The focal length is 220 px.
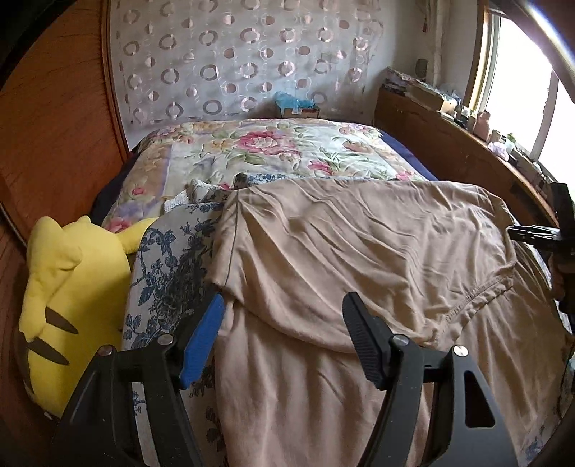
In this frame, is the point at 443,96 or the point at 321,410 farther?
the point at 443,96

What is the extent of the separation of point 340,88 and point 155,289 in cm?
214.3

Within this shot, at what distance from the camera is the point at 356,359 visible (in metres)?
0.127

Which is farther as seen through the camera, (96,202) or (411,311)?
(96,202)

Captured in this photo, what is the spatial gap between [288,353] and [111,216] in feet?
2.029

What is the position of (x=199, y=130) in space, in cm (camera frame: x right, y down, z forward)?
(-43.9, -60.0, 102.6)

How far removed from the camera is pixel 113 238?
35.0 centimetres

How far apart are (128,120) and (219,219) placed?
6.645 ft

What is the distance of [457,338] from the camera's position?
134 millimetres

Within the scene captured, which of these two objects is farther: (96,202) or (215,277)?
(96,202)

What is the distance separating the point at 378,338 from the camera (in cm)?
7.4

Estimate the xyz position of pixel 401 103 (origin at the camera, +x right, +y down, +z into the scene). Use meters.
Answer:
(1.061, -1.226, 1.479)

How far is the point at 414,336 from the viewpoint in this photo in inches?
5.28

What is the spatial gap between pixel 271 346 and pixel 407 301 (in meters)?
0.112

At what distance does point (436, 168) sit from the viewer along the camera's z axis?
4.352 feet

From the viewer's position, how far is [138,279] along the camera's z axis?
6.38 inches

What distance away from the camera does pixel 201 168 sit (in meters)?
0.765

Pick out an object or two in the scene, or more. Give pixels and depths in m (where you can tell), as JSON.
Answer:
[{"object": "cluttered wooden shelf", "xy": [449, 133], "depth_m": 1.116}, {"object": "floral quilt", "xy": [259, 151], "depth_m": 0.890}, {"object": "yellow plush toy", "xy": [68, 298]}, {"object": "beige garment", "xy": [341, 258], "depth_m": 0.179}]
